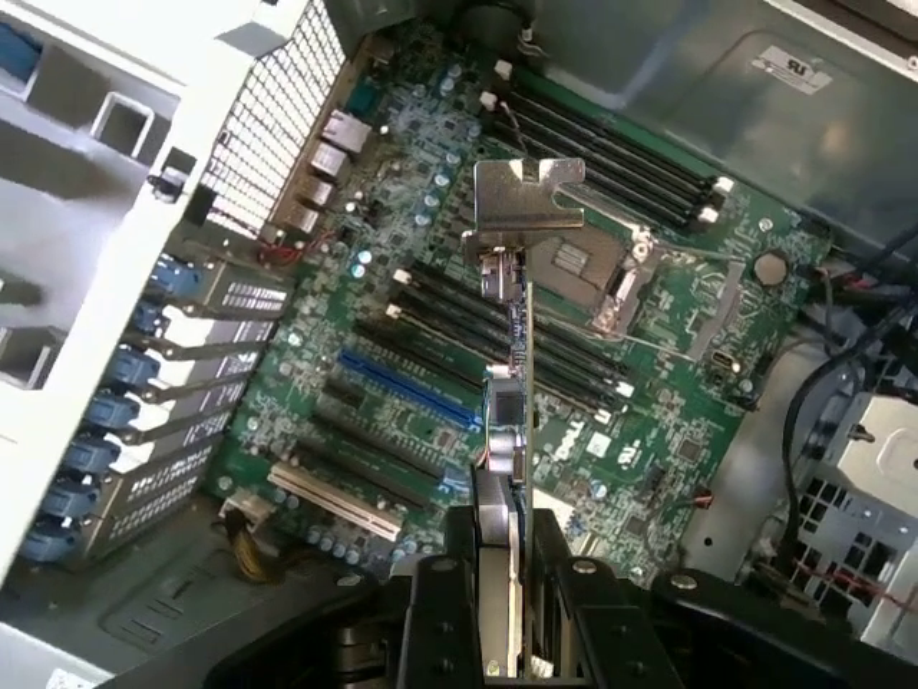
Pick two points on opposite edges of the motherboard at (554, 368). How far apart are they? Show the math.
Real size ≈ 28.6 cm
Opposite edges: (304, 255), (726, 447)
Apparent size = √((726 - 304)² + (447 - 255)²) = 464 px
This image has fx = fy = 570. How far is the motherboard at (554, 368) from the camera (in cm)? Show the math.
Distance from the camera = focal length × real size / apparent size = 570 × 28.6 / 464 = 35.1 cm
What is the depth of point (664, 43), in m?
0.264
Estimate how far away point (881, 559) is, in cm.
27.9
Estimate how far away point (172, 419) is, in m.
0.267
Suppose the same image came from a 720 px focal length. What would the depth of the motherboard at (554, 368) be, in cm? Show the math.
Distance from the camera = focal length × real size / apparent size = 720 × 28.6 / 464 = 44.4 cm
